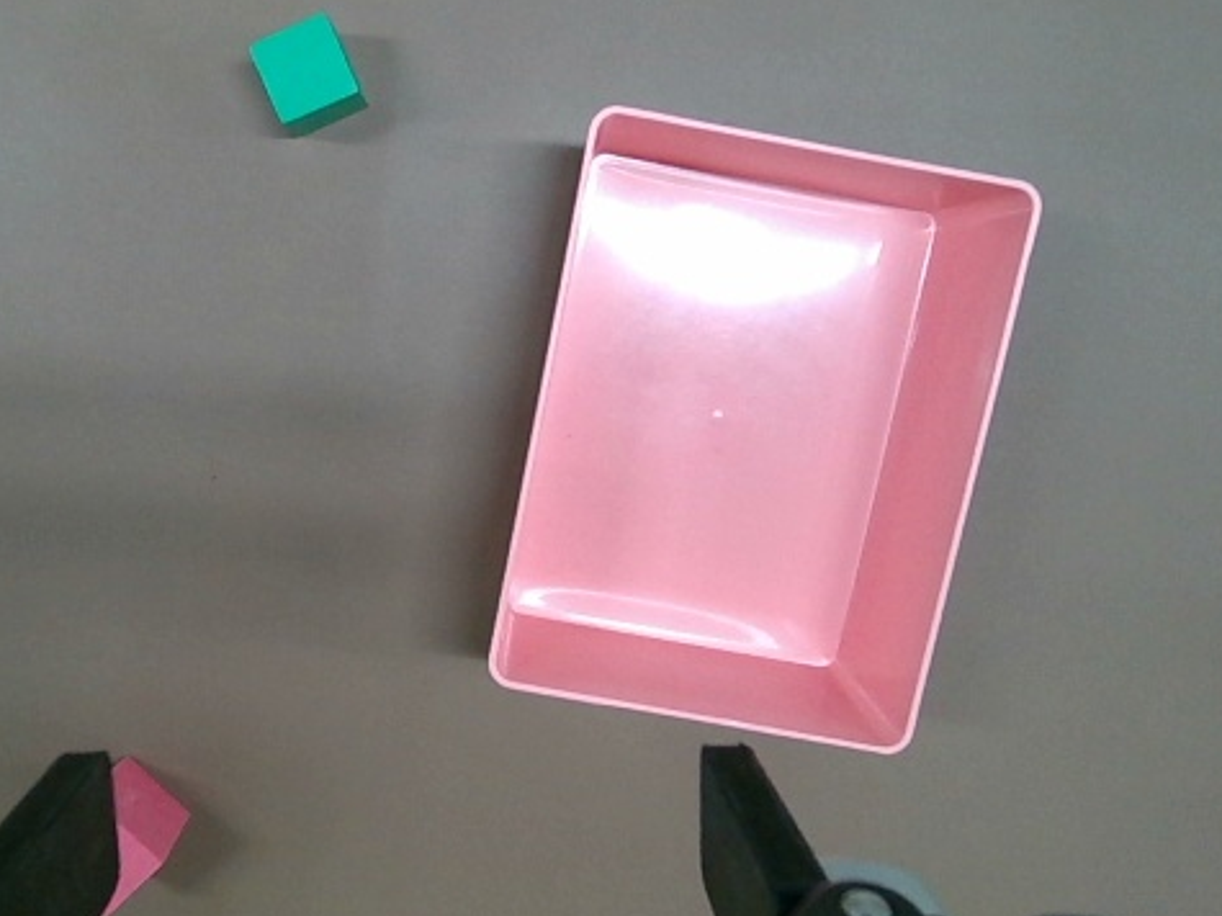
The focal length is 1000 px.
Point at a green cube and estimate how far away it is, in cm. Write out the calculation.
Pixel: (304, 68)
Opposite edges: (287, 29), (328, 121)
Size in the image = √((328 − 287)² + (121 − 29)²) = 101 px
Real size ≈ 5.5 cm
Depth = focal length × real size / size in the image = 1000 × 5.5 / 101 = 54.5 cm
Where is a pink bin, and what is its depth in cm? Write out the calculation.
Pixel: (785, 312)
Opposite edges: (540, 391), (972, 473)
Size in the image = √((972 − 540)² + (473 − 391)²) = 440 px
Real size ≈ 25.3 cm
Depth = focal length × real size / size in the image = 1000 × 25.3 / 440 = 57.5 cm
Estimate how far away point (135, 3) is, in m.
0.611
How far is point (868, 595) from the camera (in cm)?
62.7
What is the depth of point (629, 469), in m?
0.641
